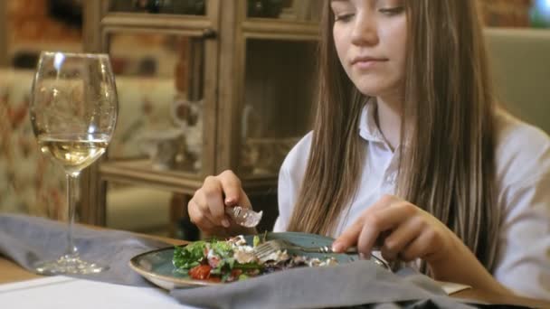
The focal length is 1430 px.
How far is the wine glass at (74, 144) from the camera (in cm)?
138.7
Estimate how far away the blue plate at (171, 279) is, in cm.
130.3
